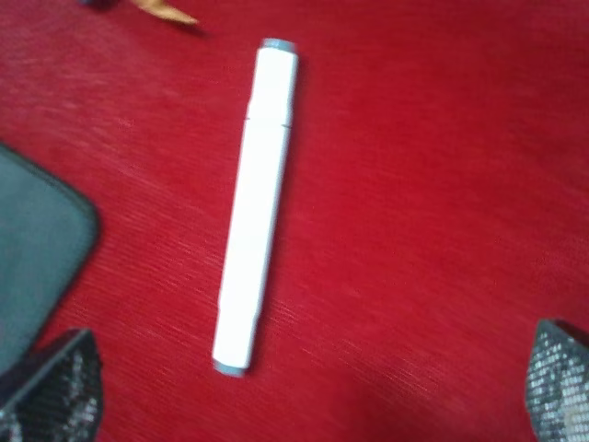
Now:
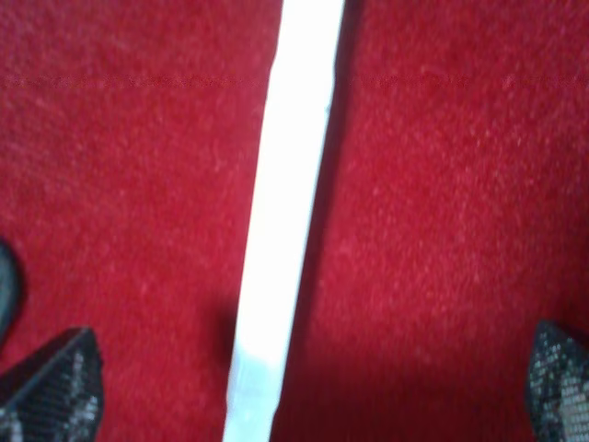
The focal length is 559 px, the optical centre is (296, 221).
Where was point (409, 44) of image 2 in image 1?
[336, 100]
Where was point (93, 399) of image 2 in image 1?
on the gripper
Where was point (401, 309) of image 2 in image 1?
[334, 262]
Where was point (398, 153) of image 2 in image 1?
[331, 162]
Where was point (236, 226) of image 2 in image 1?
[233, 203]
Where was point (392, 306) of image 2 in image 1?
[328, 259]
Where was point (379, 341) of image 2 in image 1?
[320, 283]
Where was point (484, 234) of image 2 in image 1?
[384, 214]
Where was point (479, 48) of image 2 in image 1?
[376, 104]
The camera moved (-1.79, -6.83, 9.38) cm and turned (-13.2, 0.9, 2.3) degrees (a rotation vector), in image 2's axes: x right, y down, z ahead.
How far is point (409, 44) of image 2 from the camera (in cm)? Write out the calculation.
In image 1: (336, 100)
Lens distortion: small
Corrected for the turn = (336, 100) rotated by (13.2, -0.9, -2.3) degrees = (322, -46)
Shift in y = -46 - 44 = -90 px
Pixels from centre = -46 - 221 = -267 px
Depth = (focal length · move down - pixels from centre · move ahead) / shift = (559 · (-6.83) - (-267) · 9.38) / (-90) = (-3817.97 - (-2504.46)) / (-90) = -1313.51 / (-90) = 14.6 cm
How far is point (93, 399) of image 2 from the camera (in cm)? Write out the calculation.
In image 1: it moves with the camera, so can't triangulate
Depth by eye ≈ 12.2 cm
